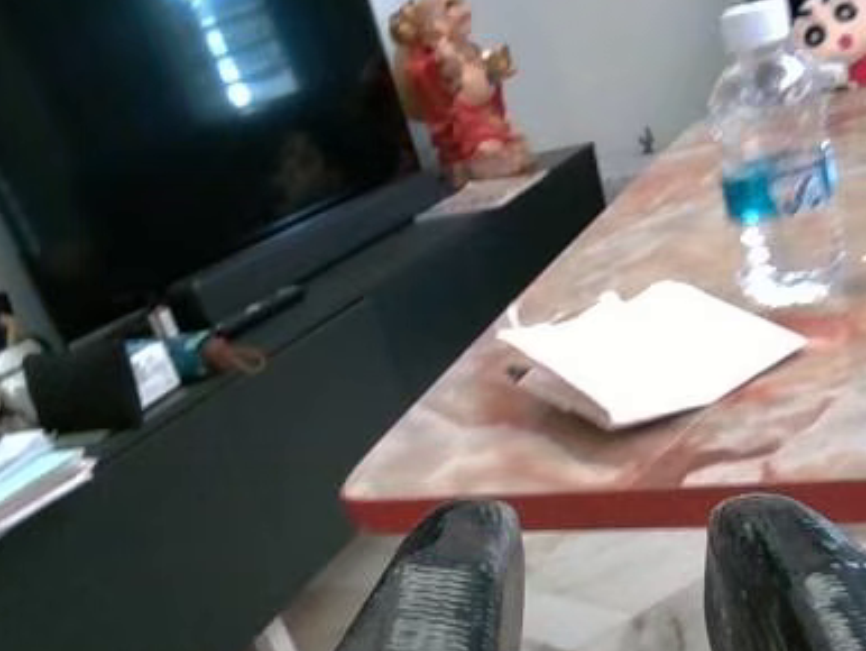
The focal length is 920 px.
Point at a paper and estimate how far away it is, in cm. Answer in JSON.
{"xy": [645, 351], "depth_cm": 40.6}
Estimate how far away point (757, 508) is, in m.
0.088
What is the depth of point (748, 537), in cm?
8.4
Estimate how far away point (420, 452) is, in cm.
42.2
